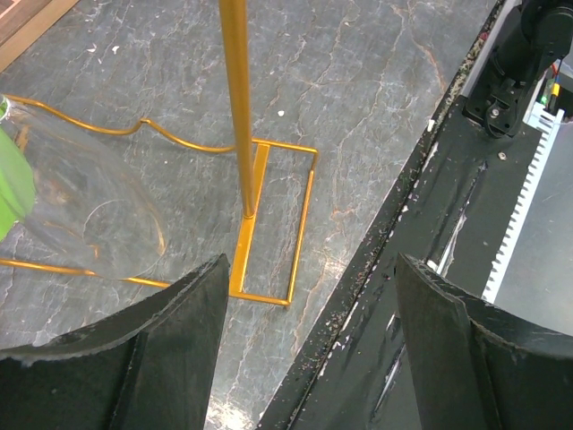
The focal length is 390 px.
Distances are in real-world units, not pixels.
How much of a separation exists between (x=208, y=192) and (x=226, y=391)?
0.19 m

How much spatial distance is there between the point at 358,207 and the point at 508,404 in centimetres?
35.7

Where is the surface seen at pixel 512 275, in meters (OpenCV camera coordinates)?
(0.242, 0.065, 0.394)

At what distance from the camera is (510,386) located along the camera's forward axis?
60 mm

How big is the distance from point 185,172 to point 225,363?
19.5 centimetres

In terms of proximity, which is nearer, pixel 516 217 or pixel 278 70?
pixel 516 217

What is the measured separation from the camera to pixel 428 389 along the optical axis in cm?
10.6

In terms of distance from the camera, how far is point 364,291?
1.266 feet

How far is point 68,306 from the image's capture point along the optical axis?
37.1cm

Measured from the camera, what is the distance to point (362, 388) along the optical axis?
35.6cm

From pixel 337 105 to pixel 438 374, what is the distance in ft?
1.29

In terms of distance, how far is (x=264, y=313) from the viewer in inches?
14.80

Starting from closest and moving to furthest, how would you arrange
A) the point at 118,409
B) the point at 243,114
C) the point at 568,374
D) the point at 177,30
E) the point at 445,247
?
the point at 568,374
the point at 118,409
the point at 243,114
the point at 445,247
the point at 177,30

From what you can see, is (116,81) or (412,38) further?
(412,38)

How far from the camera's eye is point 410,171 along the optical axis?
43.0 cm

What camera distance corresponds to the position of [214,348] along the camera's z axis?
0.425 ft

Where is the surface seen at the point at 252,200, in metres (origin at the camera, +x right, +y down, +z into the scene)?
(-0.027, -0.012, 0.328)

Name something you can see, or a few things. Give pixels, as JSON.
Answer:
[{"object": "hanging clear glass", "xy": [84, 210]}]
